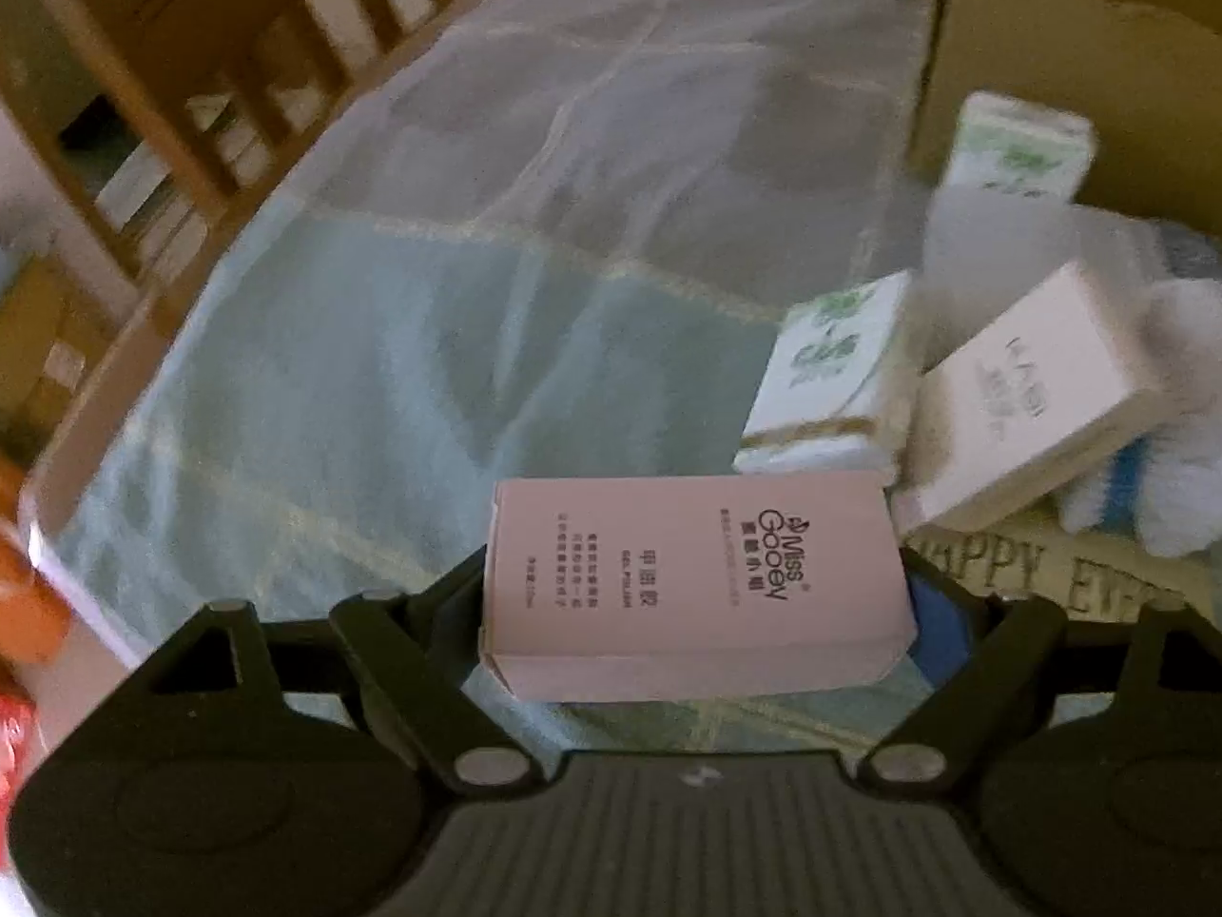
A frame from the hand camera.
[request] width of the pink carton seen at (710, 584)?
[reply] 0.041 m.
[request] In terms of depth, which comes first from the camera: the cardboard box seen at (1059, 382) or the pink carton seen at (710, 584)?
[reply] The pink carton.
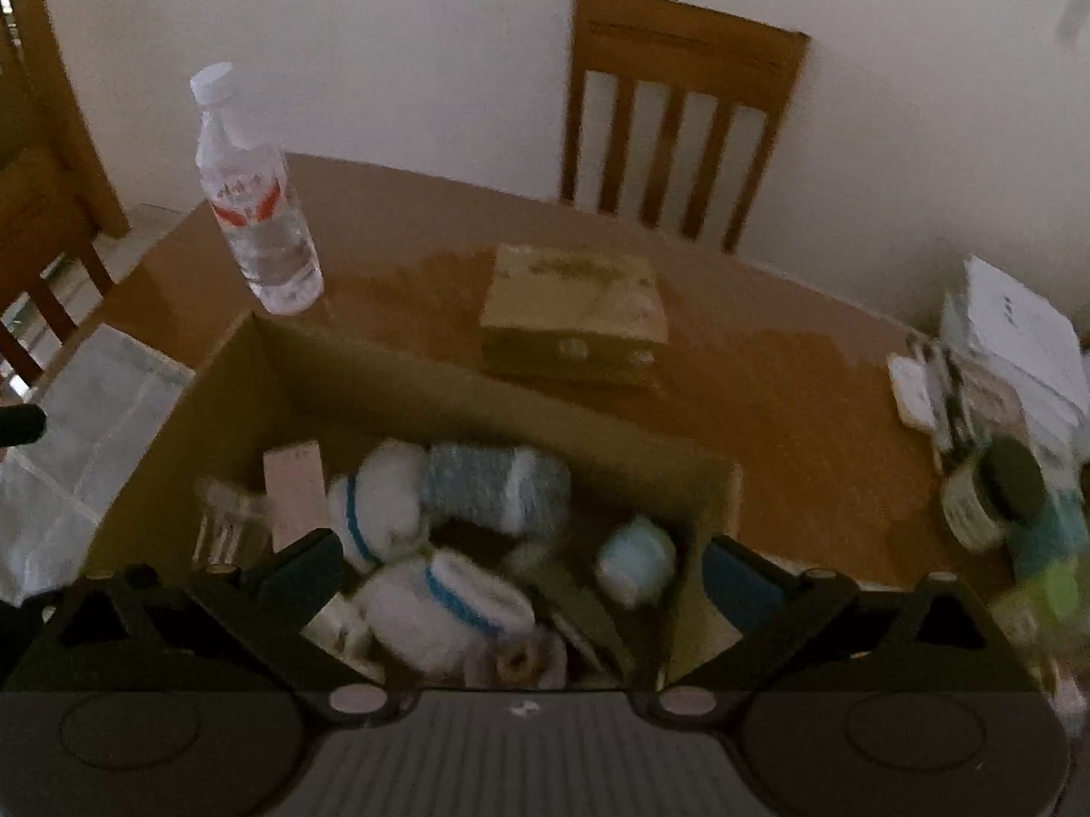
[request] width of the cardboard box seen at (562, 315)?
[reply] 0.128 m.
